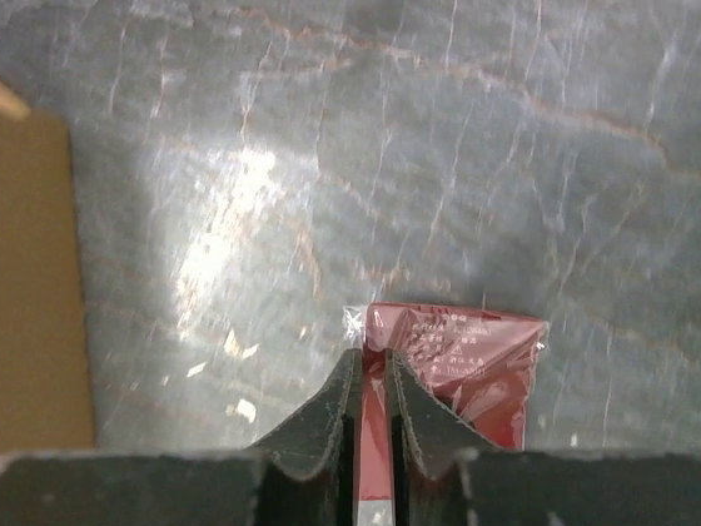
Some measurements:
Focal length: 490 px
[request] If the photo were rotated 180 degrees, which side would the red plastic packet located at [472, 356] end up on, right or left?
[reply] left
[request] After the wrist spins the camera 180 degrees about its viewing axis, where does the cardboard located at [35, 381] appear, left or right?
[reply] right
